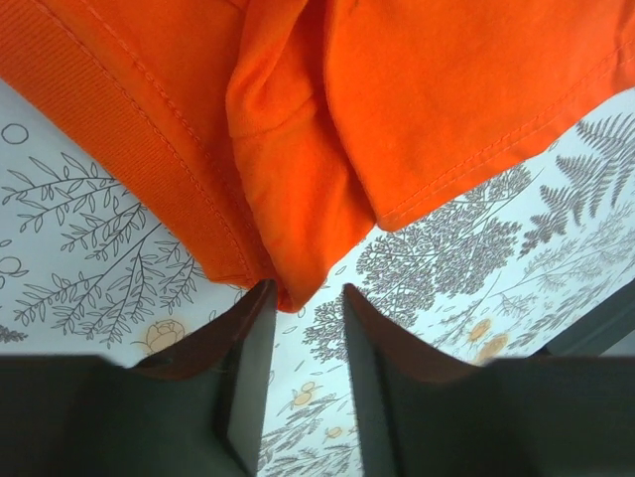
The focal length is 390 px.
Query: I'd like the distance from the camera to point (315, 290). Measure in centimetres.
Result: Depth: 15.3 cm.
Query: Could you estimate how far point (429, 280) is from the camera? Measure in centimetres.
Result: About 22.4 cm from the camera.
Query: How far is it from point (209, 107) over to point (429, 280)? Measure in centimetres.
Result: Estimated: 15.8 cm.
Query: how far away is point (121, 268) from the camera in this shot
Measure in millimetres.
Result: Somewhere near 144 mm.
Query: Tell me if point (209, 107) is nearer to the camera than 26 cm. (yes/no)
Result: Yes.
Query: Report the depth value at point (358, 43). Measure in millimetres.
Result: The camera is 113 mm from point (358, 43).
